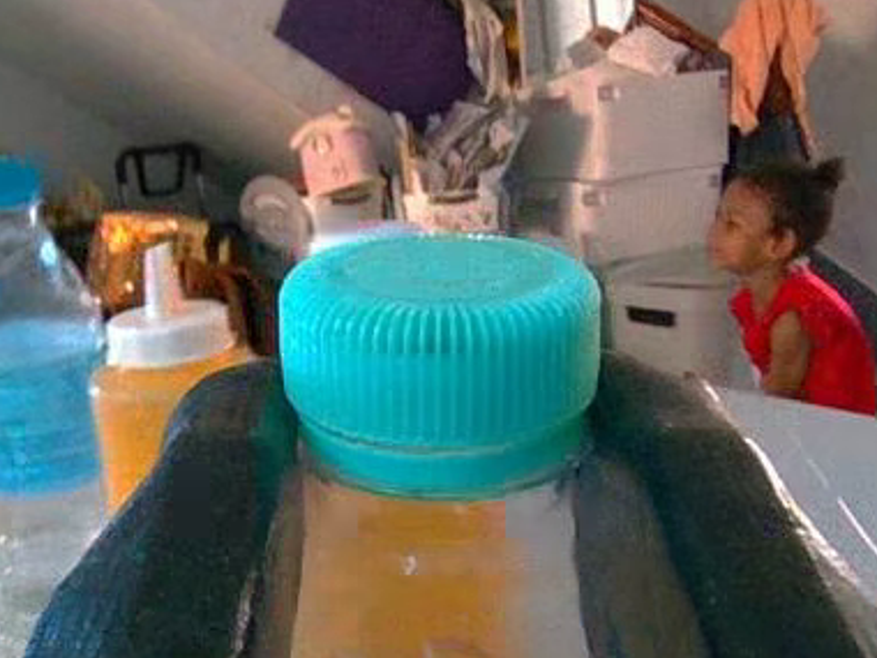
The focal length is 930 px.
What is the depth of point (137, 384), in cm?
27.3
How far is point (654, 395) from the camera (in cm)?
8.5
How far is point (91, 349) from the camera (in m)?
0.348
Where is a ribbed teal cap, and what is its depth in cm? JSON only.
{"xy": [437, 354], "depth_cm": 7.8}
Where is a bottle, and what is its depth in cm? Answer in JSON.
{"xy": [12, 324], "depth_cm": 33.2}
